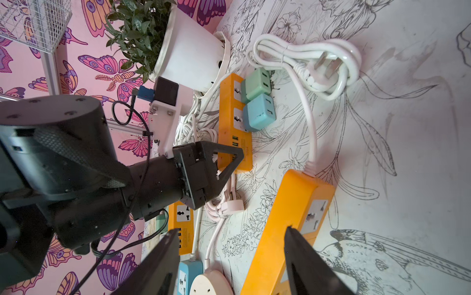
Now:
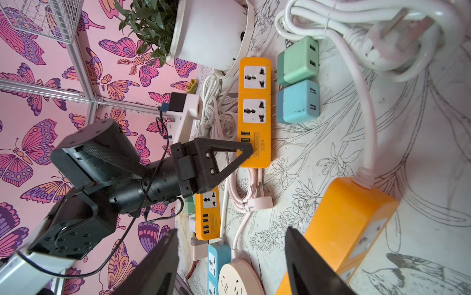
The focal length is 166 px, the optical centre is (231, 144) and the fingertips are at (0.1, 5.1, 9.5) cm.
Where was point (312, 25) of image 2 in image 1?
[273, 59]
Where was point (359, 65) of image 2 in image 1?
[304, 87]
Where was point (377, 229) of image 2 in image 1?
[321, 209]
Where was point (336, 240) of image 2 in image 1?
[290, 218]
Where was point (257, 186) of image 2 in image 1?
[230, 192]
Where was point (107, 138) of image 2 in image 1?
[84, 128]
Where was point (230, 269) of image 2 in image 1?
[203, 279]
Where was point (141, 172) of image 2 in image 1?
[125, 179]
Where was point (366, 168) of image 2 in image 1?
[311, 161]
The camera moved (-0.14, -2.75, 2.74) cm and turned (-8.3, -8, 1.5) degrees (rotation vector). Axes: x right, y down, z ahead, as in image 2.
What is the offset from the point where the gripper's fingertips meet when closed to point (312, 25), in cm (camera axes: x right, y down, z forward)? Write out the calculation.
Same point in image 1: (273, 59)
Lens distortion: small
Corrected for the turn = (273, 59) rotated by (8.3, 8, -1.5) degrees = (301, 19)
Disparity in x = 301 - 312 = -11 px
Pixels from centre = 301 - 231 = 70 px
Depth = (focal length * move right - pixels from centre * move ahead) / disparity = (166 * (-0.14) - 70 * 2.74) / (-11) = (-23.24 - 191.8) / (-11) = -215.04 / (-11) = 19.5 cm
Right of the camera ≈ 9.6 cm
Down from the camera ≈ -13.0 cm
Offset = (right, down, depth) - fingertips = (9.6, -13.0, 19.5) - (0.1, 5.1, 9.5) = (9.5, -18.1, 10.0) cm
Would closing now pinch that exact spot? no
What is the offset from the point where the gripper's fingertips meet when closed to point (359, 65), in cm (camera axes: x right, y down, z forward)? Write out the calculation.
Same point in image 1: (304, 87)
Lens distortion: small
Corrected for the turn = (304, 87) rotated by (8.3, 8, -1.5) degrees = (338, 50)
Disparity in x = 338 - 359 = -21 px
Pixels from centre = 338 - 231 = 107 px
Depth = (focal length * move right - pixels from centre * move ahead) / disparity = (166 * (-0.14) - 107 * 2.74) / (-21) = (-23.24 - 293.18) / (-21) = -316.42 / (-21) = 15.1 cm
Right of the camera ≈ 11.8 cm
Down from the camera ≈ -6.7 cm
Offset = (right, down, depth) - fingertips = (11.8, -6.7, 15.1) - (0.1, 5.1, 9.5) = (11.7, -11.8, 5.6) cm
Would closing now pinch that exact spot? no
